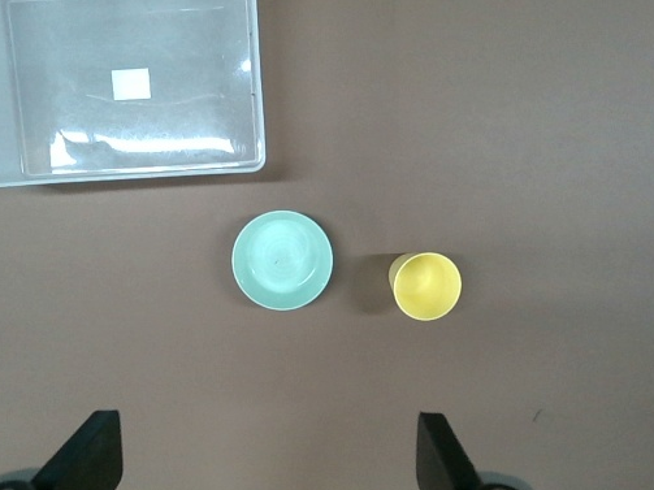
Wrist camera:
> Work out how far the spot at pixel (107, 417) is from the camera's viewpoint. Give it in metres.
0.140
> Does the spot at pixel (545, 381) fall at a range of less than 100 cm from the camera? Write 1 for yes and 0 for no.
1
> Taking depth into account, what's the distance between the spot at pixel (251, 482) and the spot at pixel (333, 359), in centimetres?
20.4
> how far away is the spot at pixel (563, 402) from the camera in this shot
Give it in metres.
0.682
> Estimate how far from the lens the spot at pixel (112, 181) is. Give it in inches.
24.2
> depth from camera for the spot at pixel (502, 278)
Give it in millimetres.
659
